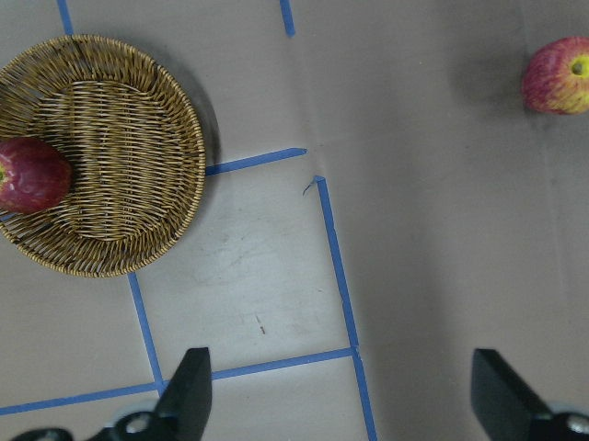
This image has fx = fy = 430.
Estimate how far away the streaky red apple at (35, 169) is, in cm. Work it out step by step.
True size ≈ 7.4 cm
Edge pixels: (35, 138), (35, 211)
Apparent size = 211 − 138 = 73 px
Depth = focal length × true size / apparent size = 430 × 7.4 / 73 = 43.6 cm
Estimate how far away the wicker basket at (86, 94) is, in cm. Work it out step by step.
True size ≈ 24.0 cm
Edge pixels: (102, 38), (102, 277)
Apparent size = 277 − 38 = 239 px
Depth = focal length × true size / apparent size = 430 × 24.0 / 239 = 43.2 cm
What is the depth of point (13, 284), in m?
0.50
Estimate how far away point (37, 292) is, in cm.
49.7
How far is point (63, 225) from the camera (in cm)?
47.2
